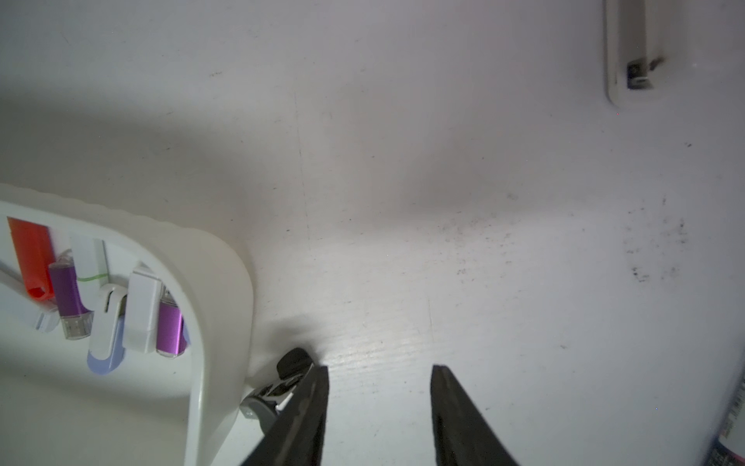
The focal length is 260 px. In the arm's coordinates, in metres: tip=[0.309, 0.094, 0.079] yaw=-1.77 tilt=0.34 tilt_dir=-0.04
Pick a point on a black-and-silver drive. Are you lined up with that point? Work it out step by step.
Black-and-silver drive: pixel (282, 383)
Spot straight below the gripper: (379, 302)
Offset right in the image: about -0.061 m
Offset up in the image: about -0.048 m
Image right, in the arm's axes = (cos(yaw), sin(yaw)) = (cos(-1.77), sin(-1.77)) = (-0.198, -0.980)
Image up, in the arm's axes = (-sin(yaw), cos(yaw)) = (0.980, -0.198)
Move = offset right * image right + offset up * image up = -0.061 * (-0.198, -0.980) + (-0.048) * (0.980, -0.198) = (-0.035, 0.069) m
Goal = tip + move = (0.309, 0.094) + (-0.035, 0.069) = (0.274, 0.163) m
Length of the move = sqrt((-0.035)^2 + 0.069^2) = 0.077 m
Lined up (within 0.02 m)? 0.077 >= 0.02, so no
